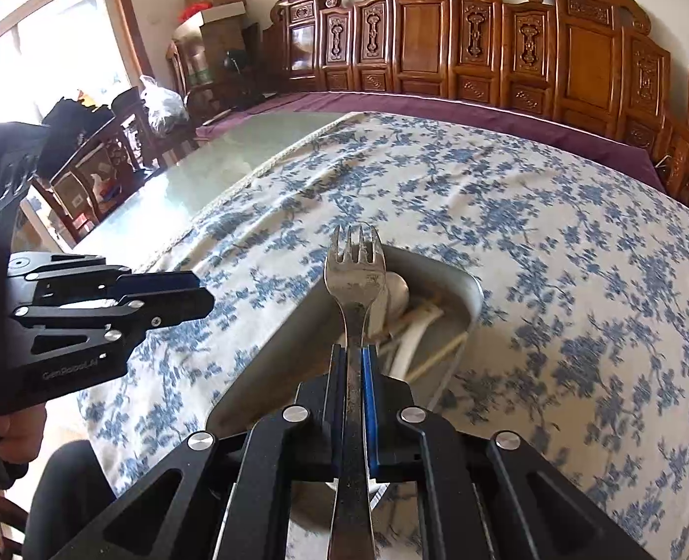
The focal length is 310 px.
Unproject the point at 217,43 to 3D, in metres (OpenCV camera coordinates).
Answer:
(-0.779, -1.423, 1.307)

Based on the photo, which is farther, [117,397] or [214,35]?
[214,35]

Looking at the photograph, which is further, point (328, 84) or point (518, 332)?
point (328, 84)

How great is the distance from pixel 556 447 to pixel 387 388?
0.18m

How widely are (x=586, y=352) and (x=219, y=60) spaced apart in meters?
2.06

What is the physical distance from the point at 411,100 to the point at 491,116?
1.137 feet

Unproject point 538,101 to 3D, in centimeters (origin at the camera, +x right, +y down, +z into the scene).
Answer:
(72.2, -67.4, 82.3)

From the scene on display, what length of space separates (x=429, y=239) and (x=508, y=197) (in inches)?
5.80

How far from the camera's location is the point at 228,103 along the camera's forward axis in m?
1.47

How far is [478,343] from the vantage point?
0.24 meters

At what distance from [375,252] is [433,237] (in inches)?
8.24

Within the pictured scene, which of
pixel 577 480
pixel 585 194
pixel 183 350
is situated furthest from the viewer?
pixel 585 194

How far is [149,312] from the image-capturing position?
0.12 meters

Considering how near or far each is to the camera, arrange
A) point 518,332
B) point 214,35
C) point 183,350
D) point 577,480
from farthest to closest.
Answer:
point 214,35 > point 183,350 > point 518,332 > point 577,480

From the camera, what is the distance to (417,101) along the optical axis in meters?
1.04

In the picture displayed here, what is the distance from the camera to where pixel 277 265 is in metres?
0.34

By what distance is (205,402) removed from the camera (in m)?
0.24

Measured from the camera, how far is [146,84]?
133.2cm

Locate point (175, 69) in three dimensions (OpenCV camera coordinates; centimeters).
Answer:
(-108.4, -133.3, 136.6)

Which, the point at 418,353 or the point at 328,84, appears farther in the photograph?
the point at 328,84

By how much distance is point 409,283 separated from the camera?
26.6 cm

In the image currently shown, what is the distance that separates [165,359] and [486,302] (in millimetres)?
325

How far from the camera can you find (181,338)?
0.962 feet
